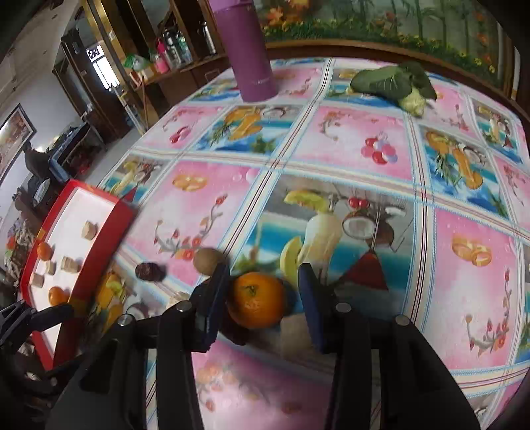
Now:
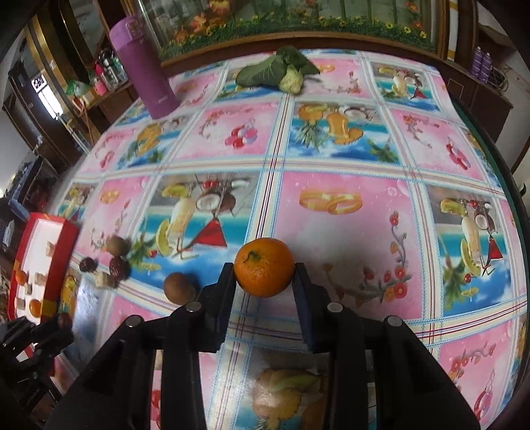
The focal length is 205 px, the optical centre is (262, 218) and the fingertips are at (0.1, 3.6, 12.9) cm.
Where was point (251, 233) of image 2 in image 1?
[413, 276]
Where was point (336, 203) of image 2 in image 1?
[476, 254]
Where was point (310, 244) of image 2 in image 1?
[460, 295]
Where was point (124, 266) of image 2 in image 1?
[227, 294]
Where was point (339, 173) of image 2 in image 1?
[476, 221]
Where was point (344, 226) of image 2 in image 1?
[481, 279]
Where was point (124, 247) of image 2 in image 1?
[220, 263]
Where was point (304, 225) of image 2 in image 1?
[456, 274]
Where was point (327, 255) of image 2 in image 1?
[470, 307]
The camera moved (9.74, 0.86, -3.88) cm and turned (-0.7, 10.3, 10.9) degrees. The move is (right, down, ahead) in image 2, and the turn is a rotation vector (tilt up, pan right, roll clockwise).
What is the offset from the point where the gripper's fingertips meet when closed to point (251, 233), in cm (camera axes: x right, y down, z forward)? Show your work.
Match in image 1: (413, 276)
Lens distortion: too large to triangulate
Depth ~ 16.4 cm
Right of the camera = (x - centre x) * depth / focal length = (251 - 262) * 16.4 / 205 = -0.9 cm
Down from the camera = (y - centre y) * depth / focal length = (233 - 218) * 16.4 / 205 = 1.2 cm
Offset = (right, down, depth) - fingertips = (-0.9, 1.2, 16.4) - (0.1, 3.6, 12.9) = (-1.0, -2.4, 3.5) cm
Between the fingers? no
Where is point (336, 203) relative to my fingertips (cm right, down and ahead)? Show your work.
Match in image 1: (476, 254)
Lens distortion: too large to triangulate
Depth ~ 16.3 cm
Right of the camera ~ 6.2 cm
Down from the camera ~ -1.3 cm
Offset = (right, down, depth) - fingertips = (6.2, -1.3, 16.3) - (0.1, 3.6, 12.9) = (6.1, -4.9, 3.4) cm
Between the fingers? no
